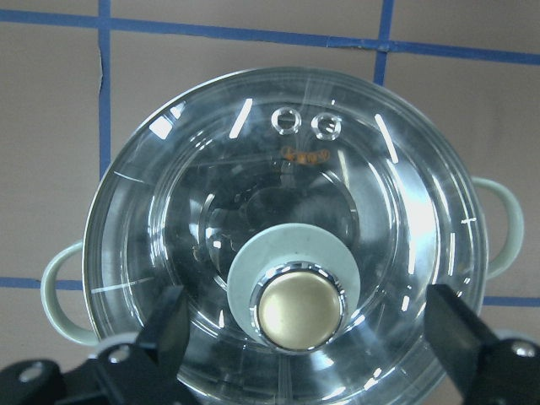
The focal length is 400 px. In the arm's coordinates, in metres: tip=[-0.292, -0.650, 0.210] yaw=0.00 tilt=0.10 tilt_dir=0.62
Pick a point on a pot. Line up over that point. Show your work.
Pot: pixel (306, 252)
Going straight down, the gripper lands at: (300, 281)
Offset right in the picture ≈ 0.004 m
Offset up in the picture ≈ 0.010 m
Picture right, in the arm's axes = (cos(yaw), sin(yaw)) = (cos(0.00), sin(0.00)) = (1.000, 0.000)
Picture up, in the arm's axes = (-sin(yaw), cos(yaw)) = (0.000, 1.000)
Move = offset right · picture right + offset up · picture up = 0.004 · (1.000, 0.000) + 0.010 · (0.000, 1.000) = (0.004, 0.010) m
New position = tip + move = (-0.292, -0.650) + (0.004, 0.010) = (-0.288, -0.640) m
Length of the move = √(0.004² + 0.010²) = 0.011 m
Lined up before the move (within 0.02 m)? 0.011 < 0.02, so yes
